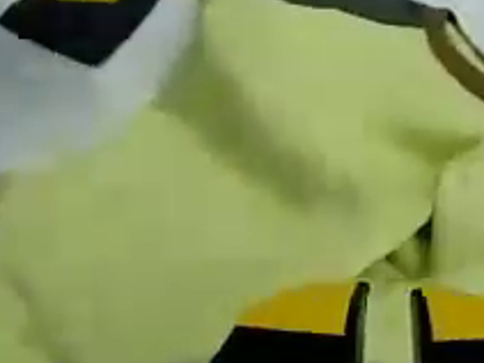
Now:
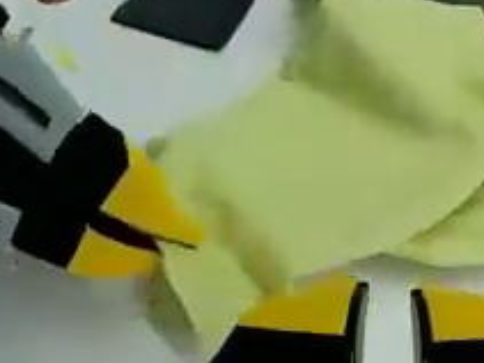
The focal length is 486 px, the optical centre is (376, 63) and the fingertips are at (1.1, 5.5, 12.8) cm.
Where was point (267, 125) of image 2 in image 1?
[128, 164]
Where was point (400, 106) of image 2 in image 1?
[294, 151]
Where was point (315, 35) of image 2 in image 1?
[199, 55]
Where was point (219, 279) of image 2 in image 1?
out of view
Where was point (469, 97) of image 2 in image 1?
[385, 143]
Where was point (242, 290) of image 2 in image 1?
out of view
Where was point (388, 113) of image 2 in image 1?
[278, 159]
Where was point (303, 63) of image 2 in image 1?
[181, 88]
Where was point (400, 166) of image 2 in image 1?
[280, 229]
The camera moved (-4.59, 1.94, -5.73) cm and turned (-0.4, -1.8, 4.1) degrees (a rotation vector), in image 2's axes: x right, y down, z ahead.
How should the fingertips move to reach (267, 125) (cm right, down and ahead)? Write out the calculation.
Same point in image 1: (128, 164)
Lens distortion: too large to triangulate
Estimated depth ≈ 25.5 cm
Right of the camera ≈ -5.9 cm
Down from the camera ≈ 3.3 cm
Offset = (right, down, depth) − fingertips = (-5.9, 3.3, 25.5) − (1.1, 5.5, 12.8) = (-7.0, -2.2, 12.7) cm
Between the fingers? no
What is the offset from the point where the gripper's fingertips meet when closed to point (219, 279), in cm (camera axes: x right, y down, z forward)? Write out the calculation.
Same point in image 1: out of view, so can't triangulate
Estimated depth ≈ 17.6 cm
Right of the camera ≈ -6.4 cm
Down from the camera ≈ 8.8 cm
Offset = (right, down, depth) − fingertips = (-6.4, 8.8, 17.6) − (1.1, 5.5, 12.8) = (-7.5, 3.3, 4.8) cm
Between the fingers? no
